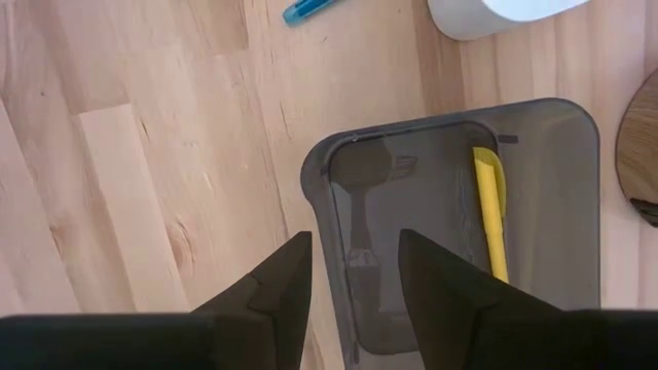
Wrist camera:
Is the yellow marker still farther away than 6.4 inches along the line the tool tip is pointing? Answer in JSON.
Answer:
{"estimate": false}
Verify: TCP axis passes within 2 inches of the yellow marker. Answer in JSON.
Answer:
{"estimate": false}
